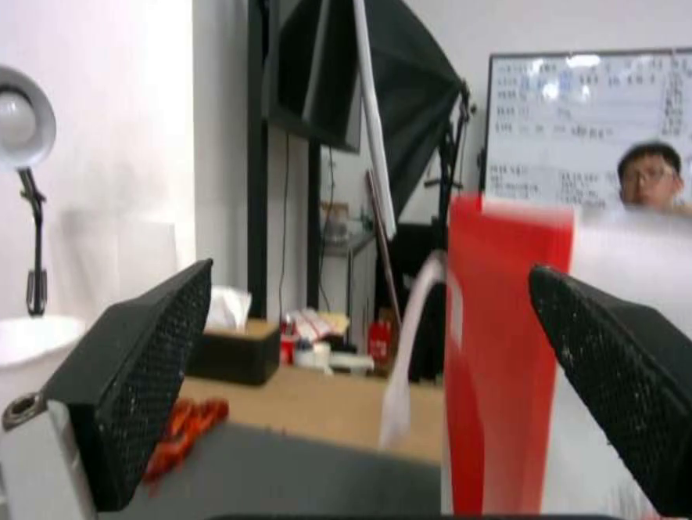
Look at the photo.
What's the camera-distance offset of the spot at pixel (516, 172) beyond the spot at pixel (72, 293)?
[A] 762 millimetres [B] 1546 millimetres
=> B
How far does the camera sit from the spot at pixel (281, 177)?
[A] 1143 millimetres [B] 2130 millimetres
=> A
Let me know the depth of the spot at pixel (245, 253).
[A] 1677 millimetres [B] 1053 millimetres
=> B
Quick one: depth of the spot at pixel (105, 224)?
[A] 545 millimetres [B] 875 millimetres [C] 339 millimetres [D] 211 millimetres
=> B
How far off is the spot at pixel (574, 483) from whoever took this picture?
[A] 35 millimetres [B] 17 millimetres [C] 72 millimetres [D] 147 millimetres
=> D
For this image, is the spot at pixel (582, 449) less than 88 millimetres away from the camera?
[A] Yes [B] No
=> B
